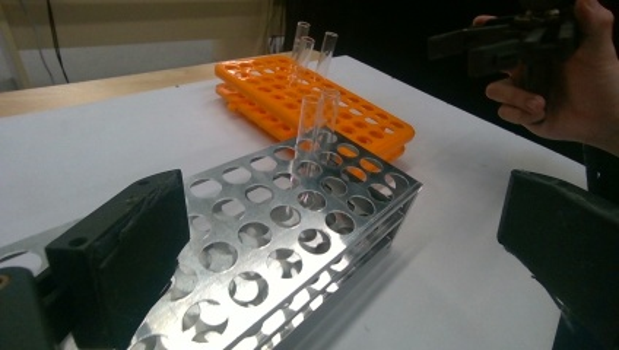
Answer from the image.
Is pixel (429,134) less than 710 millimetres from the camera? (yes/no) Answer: Yes.
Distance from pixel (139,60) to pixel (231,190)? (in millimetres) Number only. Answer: 1566
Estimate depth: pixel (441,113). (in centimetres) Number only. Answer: 54.8
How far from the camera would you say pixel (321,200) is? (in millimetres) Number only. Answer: 207
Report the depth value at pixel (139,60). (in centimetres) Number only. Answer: 146.4
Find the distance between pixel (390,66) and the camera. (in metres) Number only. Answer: 1.079
